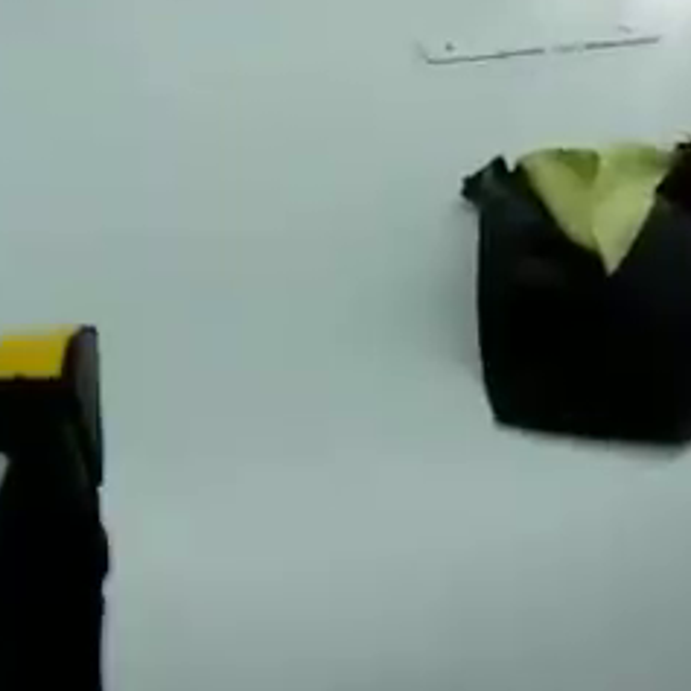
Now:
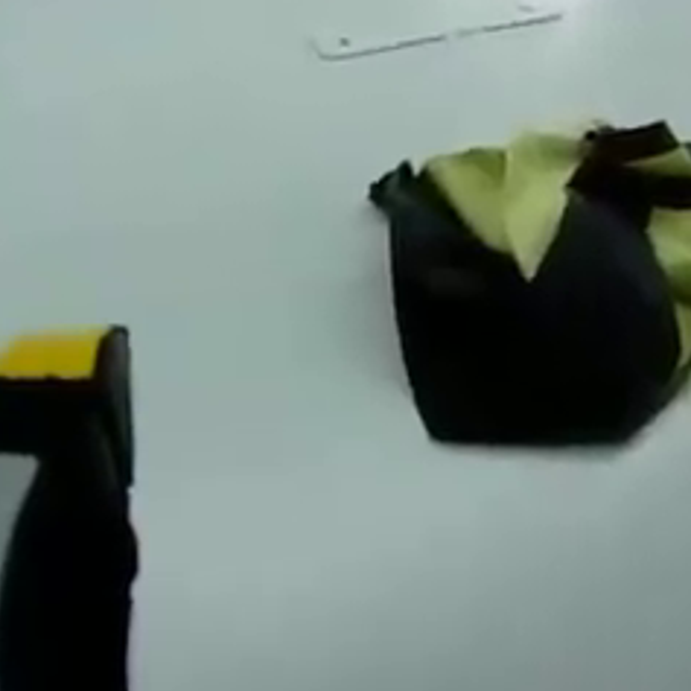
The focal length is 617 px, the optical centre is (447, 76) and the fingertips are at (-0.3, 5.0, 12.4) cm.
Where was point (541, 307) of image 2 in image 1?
[619, 303]
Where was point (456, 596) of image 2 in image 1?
[502, 580]
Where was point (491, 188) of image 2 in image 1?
[581, 187]
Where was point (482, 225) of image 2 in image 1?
[569, 220]
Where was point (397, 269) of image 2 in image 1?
[484, 259]
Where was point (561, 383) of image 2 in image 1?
[632, 379]
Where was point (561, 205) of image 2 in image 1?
[647, 207]
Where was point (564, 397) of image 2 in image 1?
[633, 393]
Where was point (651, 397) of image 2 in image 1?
out of view
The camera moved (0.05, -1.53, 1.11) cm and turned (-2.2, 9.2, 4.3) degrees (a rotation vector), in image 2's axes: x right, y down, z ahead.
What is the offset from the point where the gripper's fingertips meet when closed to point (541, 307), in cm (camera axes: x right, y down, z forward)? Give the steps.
Match in image 1: (619, 303)
Lens distortion: large, but it has little effect on this depth
Without the rotation = (619, 303) rotated by (2.2, -9.2, -4.3) degrees = (529, 260)
Disparity in y = 260 - 307 = -47 px
Pixels from centre = 260 - 76 = 184 px
Depth = (focal length × move down - pixels from centre × move ahead) / disparity = (617 × (-1.53) - 184 × 1.11) / (-47) = (-944.01 - 204.24) / (-47) = -1148.25 / (-47) = 24.4 cm
Right of the camera ≈ 4.0 cm
Down from the camera ≈ 9.7 cm
From the fingertips = (right, down, depth) - fingertips = (4.0, 9.7, 24.4) - (-0.3, 5.0, 12.4) = (4.3, 4.7, 12.0) cm
Would closing now pinch that exact spot? no
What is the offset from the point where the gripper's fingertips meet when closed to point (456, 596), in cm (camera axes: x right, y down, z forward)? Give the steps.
Match in image 1: (502, 580)
Lens distortion: too large to triangulate
Depth ≈ 16.6 cm
Right of the camera ≈ 0.3 cm
Down from the camera ≈ 19.1 cm
From the fingertips = (right, down, depth) - fingertips = (0.3, 19.1, 16.6) - (-0.3, 5.0, 12.4) = (0.6, 14.1, 4.2) cm
Would closing now pinch that exact spot? no
